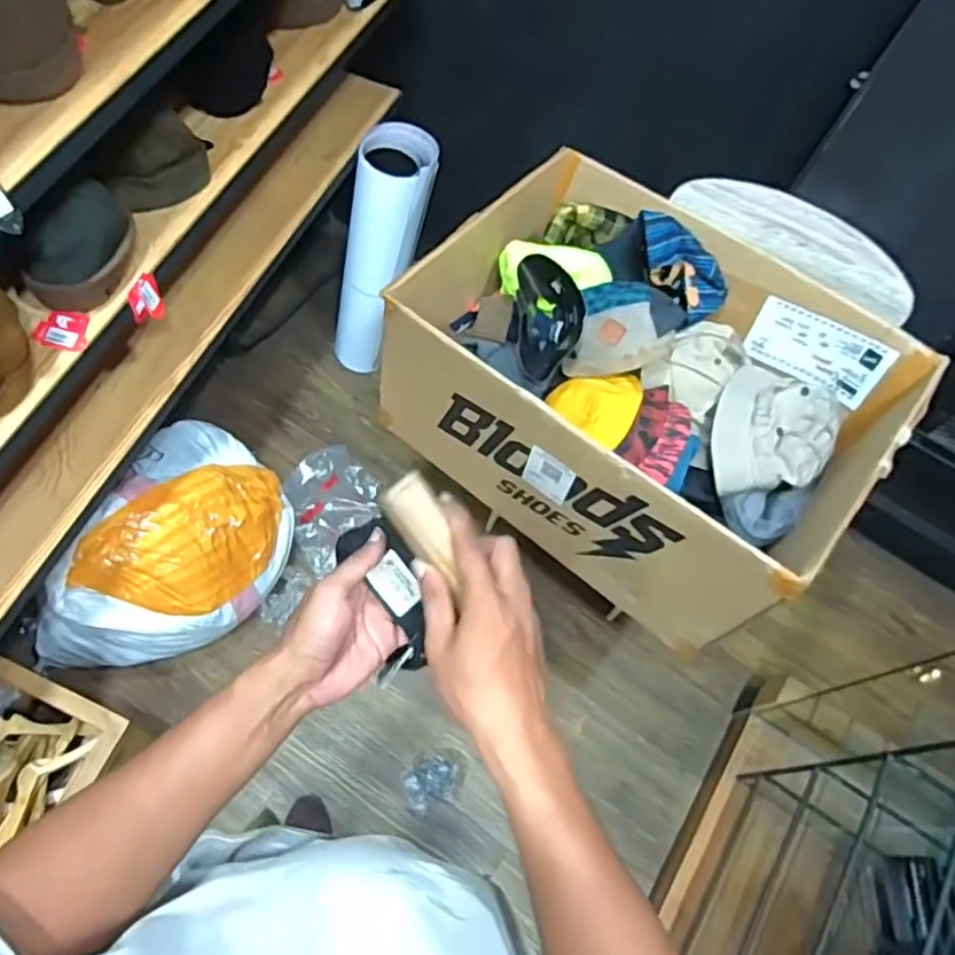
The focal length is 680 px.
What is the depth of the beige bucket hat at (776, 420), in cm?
108.3
